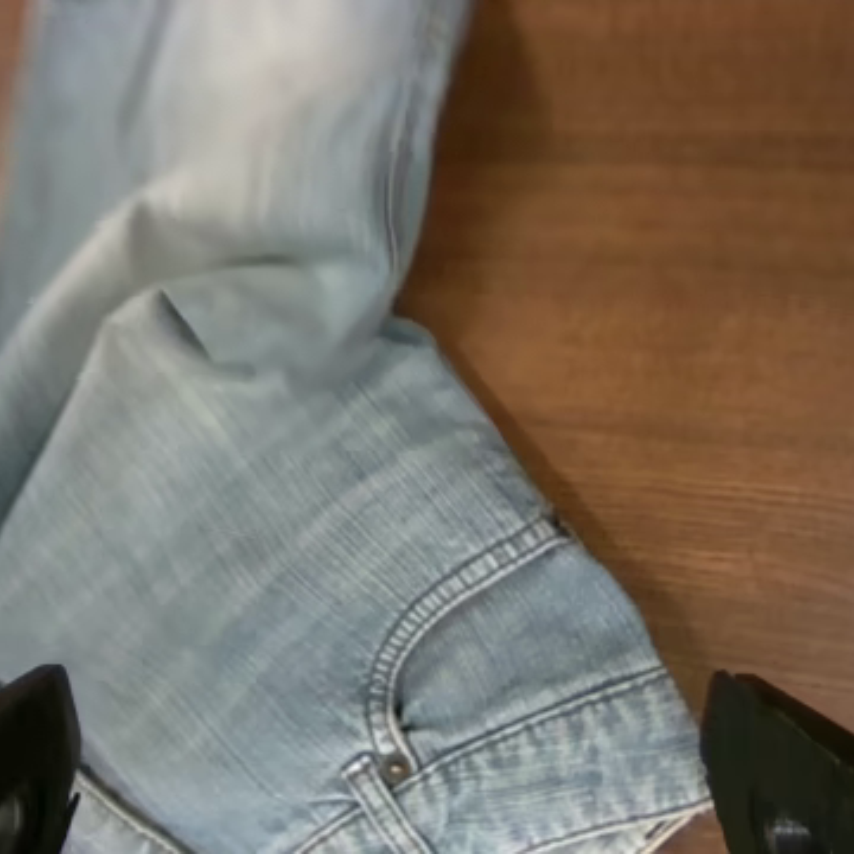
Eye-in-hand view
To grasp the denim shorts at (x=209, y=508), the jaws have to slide left.
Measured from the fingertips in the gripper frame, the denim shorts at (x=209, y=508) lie 0.077 m to the left, 0.083 m down and 0.187 m forward.
